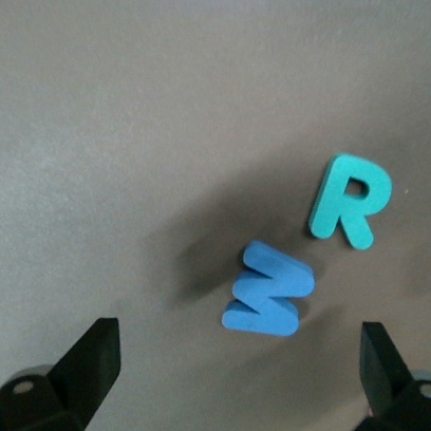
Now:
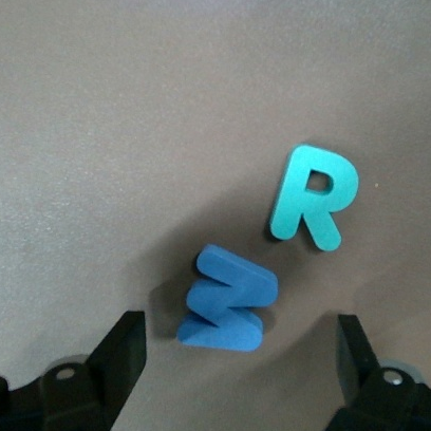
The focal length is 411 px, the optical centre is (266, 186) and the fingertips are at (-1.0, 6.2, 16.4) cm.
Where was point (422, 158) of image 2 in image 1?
out of view
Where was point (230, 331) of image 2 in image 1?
[270, 317]
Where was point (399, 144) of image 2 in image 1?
[429, 154]
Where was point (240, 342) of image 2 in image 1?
[278, 328]
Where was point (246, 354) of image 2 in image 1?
[283, 338]
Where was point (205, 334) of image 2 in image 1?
[247, 319]
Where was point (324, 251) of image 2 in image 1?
[358, 249]
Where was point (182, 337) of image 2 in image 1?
[226, 322]
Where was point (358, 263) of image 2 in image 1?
[387, 260]
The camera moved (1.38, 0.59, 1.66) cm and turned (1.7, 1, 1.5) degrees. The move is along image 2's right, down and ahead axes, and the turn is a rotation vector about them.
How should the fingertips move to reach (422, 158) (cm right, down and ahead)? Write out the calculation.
Match in image 1: out of view, so can't triangulate
Depth by eye ≈ 14.6 cm
Right of the camera = (x - centre x) × depth / focal length = (422 - 266) × 14.6 / 411 = 5.5 cm
Down from the camera = (y - centre y) × depth / focal length = (158 - 186) × 14.6 / 411 = -1.0 cm
From the fingertips = (right, down, depth) - fingertips = (5.5, -1.0, 14.6) - (-1.0, 6.2, 16.4) = (6.5, -7.2, -1.8) cm
Between the fingers? no
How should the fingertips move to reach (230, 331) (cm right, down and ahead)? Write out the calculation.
Match in image 1: (270, 317)
Lens distortion: small
With the camera's turn undone = (270, 317) rotated by (-1.7, -1, -1.5) degrees = (266, 330)
Disparity in x = 266 - 230 = 36 px
Pixels from centre = 266 - 266 = 0 px
Depth = (focal length × move right - pixels from centre × move ahead) / disparity = (411 × 1.38 - 0 × 1.66) / 36 = (567.18 - 0) / 36 = 567.18 / 36 = 15.8 cm
Right of the camera = (x - centre x) × depth / focal length = (230 - 266) × 15.8 / 411 = -1.4 cm
Down from the camera = (y - centre y) × depth / focal length = (331 - 186) × 15.8 / 411 = 5.6 cm
From the fingertips = (right, down, depth) - fingertips = (-1.4, 5.6, 15.8) - (-1.0, 6.2, 16.4) = (-0.4, -0.6, -0.6) cm
Between the fingers? yes
